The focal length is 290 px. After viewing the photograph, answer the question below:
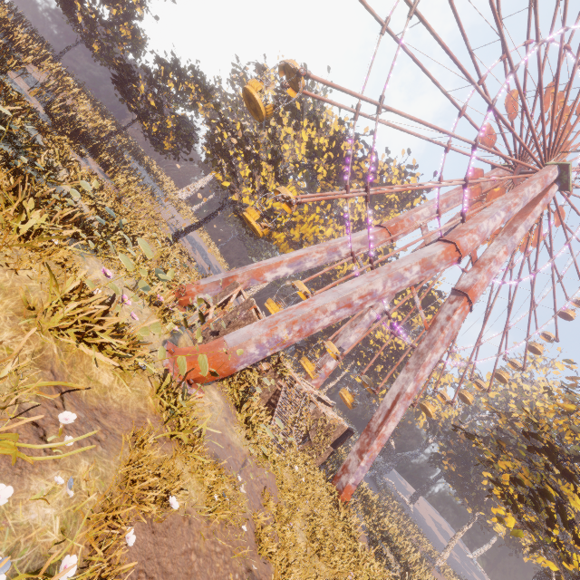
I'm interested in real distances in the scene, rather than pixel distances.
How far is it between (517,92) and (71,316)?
2933cm

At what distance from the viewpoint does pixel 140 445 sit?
6.21 m

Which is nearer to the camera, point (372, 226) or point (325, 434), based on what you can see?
point (325, 434)

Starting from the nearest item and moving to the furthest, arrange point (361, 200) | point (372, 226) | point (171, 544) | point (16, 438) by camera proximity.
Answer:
point (16, 438) < point (171, 544) < point (361, 200) < point (372, 226)

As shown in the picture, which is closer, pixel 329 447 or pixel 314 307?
pixel 314 307

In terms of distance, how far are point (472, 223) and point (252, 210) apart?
1383cm

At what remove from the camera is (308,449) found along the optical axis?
20281 mm

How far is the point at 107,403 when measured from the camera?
6.99 m

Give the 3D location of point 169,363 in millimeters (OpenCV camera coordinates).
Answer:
(-4477, 2754, 10812)

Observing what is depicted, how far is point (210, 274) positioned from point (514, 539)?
56889 millimetres

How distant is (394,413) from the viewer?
753 inches

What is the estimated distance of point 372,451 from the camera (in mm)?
19078

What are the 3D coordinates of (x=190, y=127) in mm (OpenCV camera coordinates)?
(-10528, -17258, 30766)

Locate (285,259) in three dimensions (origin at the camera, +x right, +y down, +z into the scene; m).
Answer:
(-0.29, -2.12, 20.30)

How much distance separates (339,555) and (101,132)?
37.4 metres

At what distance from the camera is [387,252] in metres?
53.4

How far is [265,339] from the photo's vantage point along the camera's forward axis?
41.3 feet

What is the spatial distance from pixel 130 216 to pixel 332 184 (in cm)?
1816

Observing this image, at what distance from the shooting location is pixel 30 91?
19.4 metres

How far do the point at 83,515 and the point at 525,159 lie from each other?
2970 centimetres

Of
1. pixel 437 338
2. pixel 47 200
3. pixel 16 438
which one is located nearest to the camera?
pixel 16 438

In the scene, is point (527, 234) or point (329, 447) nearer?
point (329, 447)

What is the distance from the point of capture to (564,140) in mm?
21672
